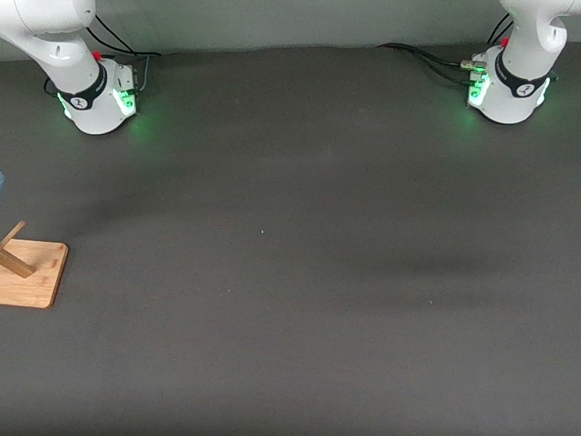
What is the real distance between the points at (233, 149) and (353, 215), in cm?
34.6
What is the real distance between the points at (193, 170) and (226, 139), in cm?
11.8
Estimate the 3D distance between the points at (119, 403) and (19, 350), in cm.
25.8
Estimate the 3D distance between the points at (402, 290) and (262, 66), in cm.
70.5
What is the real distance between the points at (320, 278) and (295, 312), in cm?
9.7
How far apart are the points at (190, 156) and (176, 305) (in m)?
0.39
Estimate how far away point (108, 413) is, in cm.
101.9
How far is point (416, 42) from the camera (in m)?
1.31
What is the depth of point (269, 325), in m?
1.07
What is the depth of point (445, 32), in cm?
130.6
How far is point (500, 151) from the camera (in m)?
1.20
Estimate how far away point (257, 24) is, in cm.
128.0
